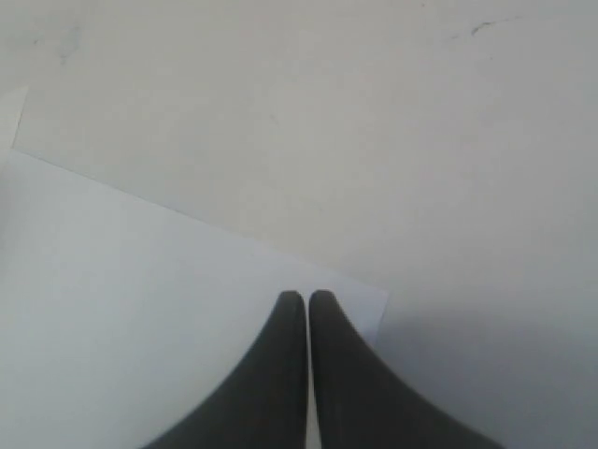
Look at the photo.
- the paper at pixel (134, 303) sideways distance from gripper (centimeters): left 6.0
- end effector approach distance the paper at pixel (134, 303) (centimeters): 4.3
